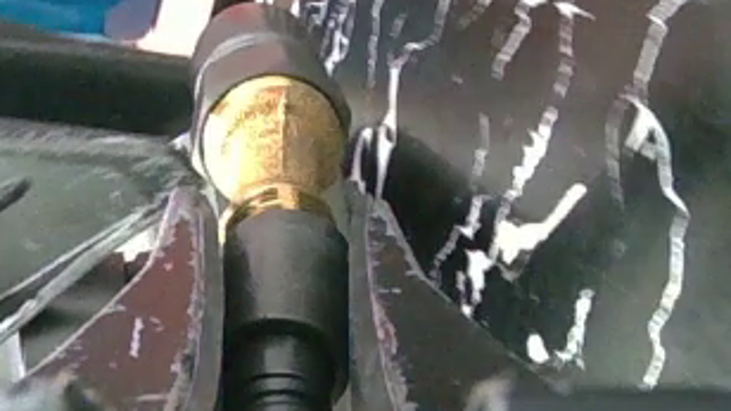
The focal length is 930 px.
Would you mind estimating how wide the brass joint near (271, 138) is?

21 millimeters.

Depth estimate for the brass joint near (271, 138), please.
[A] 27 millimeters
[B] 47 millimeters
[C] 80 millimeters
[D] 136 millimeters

[D] 136 millimeters

